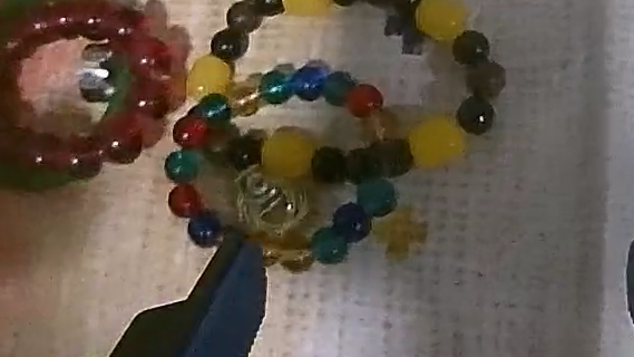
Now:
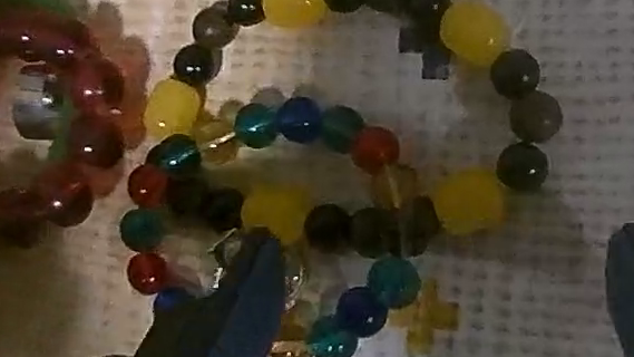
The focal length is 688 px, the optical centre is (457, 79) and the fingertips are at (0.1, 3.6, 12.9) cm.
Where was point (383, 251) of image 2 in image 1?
[369, 178]
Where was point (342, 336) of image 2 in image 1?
[337, 241]
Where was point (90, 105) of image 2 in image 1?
[145, 71]
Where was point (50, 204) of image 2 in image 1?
[109, 145]
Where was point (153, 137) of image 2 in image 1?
[193, 98]
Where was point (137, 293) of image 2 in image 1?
[175, 218]
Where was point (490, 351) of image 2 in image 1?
[451, 258]
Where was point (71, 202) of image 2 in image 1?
[127, 143]
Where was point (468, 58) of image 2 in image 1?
[436, 37]
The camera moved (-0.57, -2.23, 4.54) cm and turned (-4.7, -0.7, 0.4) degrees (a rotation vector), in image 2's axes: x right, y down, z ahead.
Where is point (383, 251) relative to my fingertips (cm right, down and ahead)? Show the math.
Same point in image 1: (369, 178)
Lens distortion: small
Corrected for the turn = (369, 178) rotated by (4.7, 0.7, -0.4) degrees = (379, 121)
Disparity in y = 121 - 251 = -130 px
Pixels from centre = 121 - 79 = 42 px
Depth = (focal length * move down - pixels from centre * move ahead) / disparity = (688 * (-2.23) - 42 * 4.54) / (-130) = (-1534.24 - 190.68) / (-130) = -1724.92 / (-130) = 13.3 cm
Right of the camera = (x - centre x) * depth / focal length = (383 - 457) * 13.3 / 688 = -1.4 cm
Down from the camera = (y - centre y) * depth / focal length = (251 - 79) * 13.3 / 688 = 3.3 cm
Offset = (right, down, depth) - fingertips = (-1.4, 3.3, 13.3) - (0.1, 3.6, 12.9) = (-1.5, -0.3, 0.4) cm
Would closing now pinch that exact spot? yes
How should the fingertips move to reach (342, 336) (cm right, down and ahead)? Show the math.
Same point in image 1: (337, 241)
Lens distortion: large, but it mostly cancels out here
Corrected for the turn = (337, 241) rotated by (4.7, 0.7, -0.4) degrees = (348, 183)
Disparity in y = 183 - 336 = -153 px
Pixels from centre = 183 - 79 = 104 px
Depth = (focal length * move down - pixels from centre * move ahead) / disparity = (688 * (-2.23) - 104 * 4.54) / (-153) = (-1534.24 - 472.16) / (-153) = -2006.4 / (-153) = 13.1 cm
Right of the camera: about -2.3 cm
Down from the camera: about 5.2 cm
Offset = (right, down, depth) - fingertips = (-2.3, 5.2, 13.1) - (0.1, 3.6, 12.9) = (-2.4, 1.6, 0.2) cm
Would closing now pinch that exact spot? maybe
